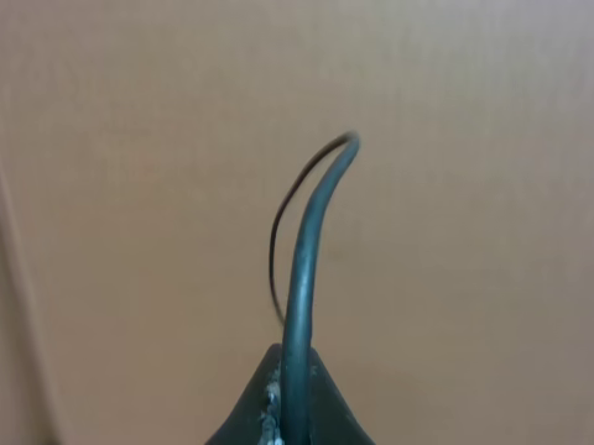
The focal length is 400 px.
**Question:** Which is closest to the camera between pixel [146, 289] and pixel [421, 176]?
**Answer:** pixel [421, 176]

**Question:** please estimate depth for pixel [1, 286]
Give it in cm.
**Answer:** 50.0 cm

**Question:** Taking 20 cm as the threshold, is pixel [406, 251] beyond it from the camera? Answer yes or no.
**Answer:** yes

